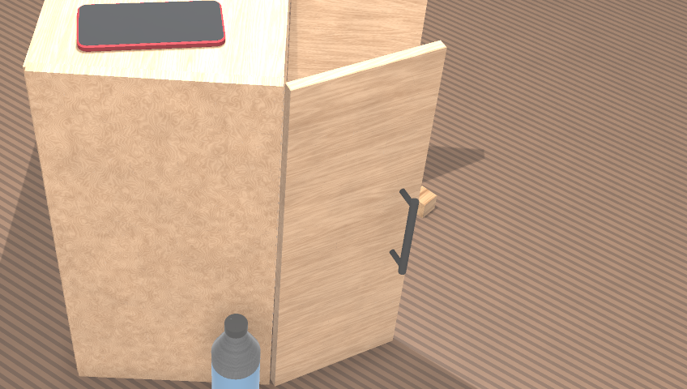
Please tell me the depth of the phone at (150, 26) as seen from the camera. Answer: 1.17 m or so.
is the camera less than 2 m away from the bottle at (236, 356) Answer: Yes.
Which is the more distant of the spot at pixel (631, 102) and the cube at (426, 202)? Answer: My answer is the spot at pixel (631, 102).
